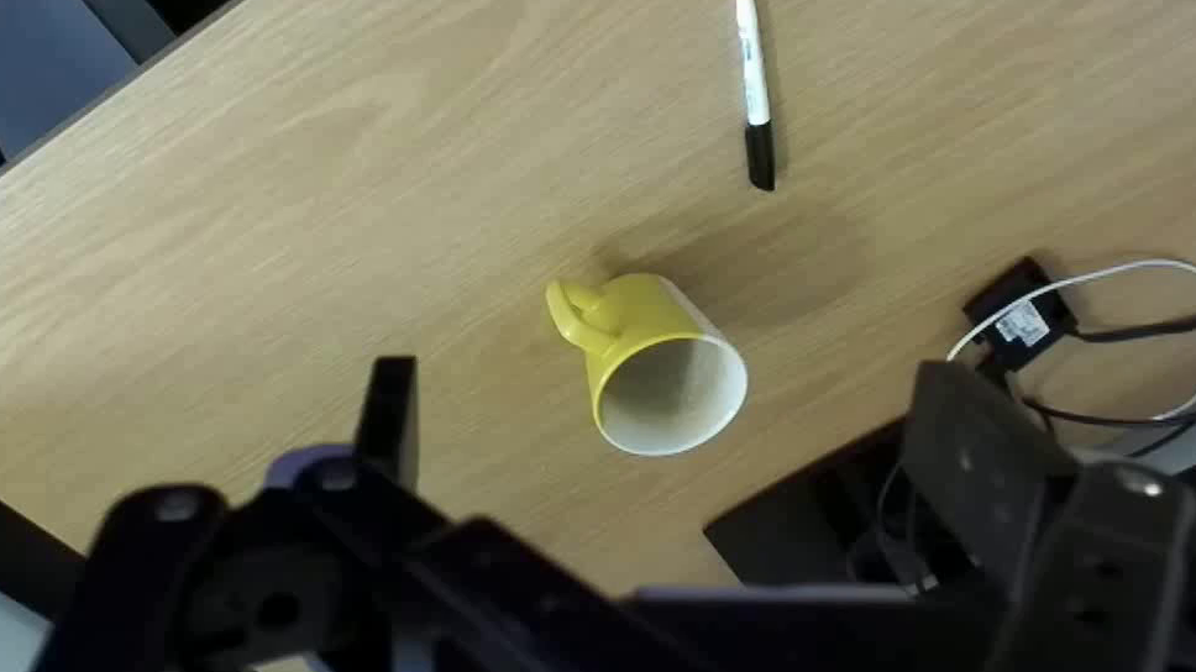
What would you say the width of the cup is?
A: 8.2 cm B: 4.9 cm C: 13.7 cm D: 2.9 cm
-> A: 8.2 cm
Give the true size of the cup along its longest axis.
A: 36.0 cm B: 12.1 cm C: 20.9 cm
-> B: 12.1 cm
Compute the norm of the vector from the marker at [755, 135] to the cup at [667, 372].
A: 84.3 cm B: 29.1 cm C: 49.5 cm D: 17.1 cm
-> D: 17.1 cm
